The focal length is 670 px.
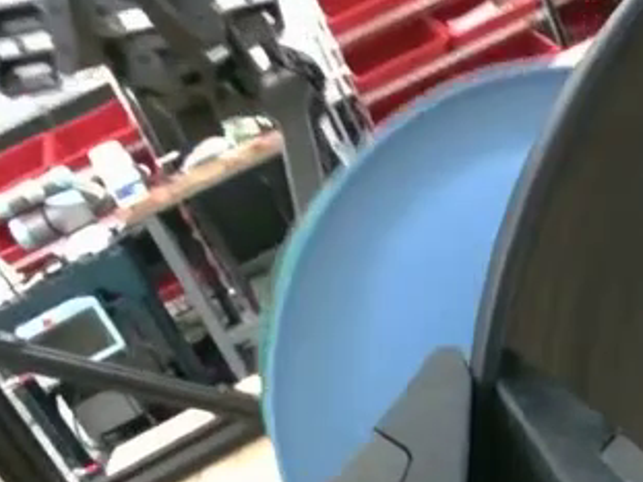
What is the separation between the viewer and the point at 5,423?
0.663m

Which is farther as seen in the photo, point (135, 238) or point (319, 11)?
point (319, 11)

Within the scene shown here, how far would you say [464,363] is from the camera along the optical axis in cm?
9.2

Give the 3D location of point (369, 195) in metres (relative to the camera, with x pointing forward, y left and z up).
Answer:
(0.268, -0.020, 0.018)

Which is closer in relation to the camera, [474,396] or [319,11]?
[474,396]

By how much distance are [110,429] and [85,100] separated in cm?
233.3

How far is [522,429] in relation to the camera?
71 mm

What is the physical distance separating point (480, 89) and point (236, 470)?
1.646ft

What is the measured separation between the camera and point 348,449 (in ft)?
0.860

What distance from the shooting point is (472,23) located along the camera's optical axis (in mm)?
3446

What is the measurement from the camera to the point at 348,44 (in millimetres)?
3429

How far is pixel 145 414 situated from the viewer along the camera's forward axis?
105.99 inches

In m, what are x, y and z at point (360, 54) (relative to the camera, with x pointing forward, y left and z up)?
(3.478, -0.217, 0.967)

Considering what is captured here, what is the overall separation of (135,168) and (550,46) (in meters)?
2.346

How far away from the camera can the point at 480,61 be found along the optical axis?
354.1cm

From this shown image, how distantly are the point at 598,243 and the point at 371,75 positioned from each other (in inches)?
135.67

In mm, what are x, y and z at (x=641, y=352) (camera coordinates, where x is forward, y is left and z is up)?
(124, -64, -22)

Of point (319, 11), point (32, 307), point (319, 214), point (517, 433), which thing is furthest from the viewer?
point (319, 11)

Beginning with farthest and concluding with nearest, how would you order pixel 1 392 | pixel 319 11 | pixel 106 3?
pixel 319 11
pixel 1 392
pixel 106 3

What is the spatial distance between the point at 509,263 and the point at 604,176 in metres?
0.037

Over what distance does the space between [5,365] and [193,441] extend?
7.74 inches

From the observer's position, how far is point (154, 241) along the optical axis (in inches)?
97.64

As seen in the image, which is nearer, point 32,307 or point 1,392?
point 1,392
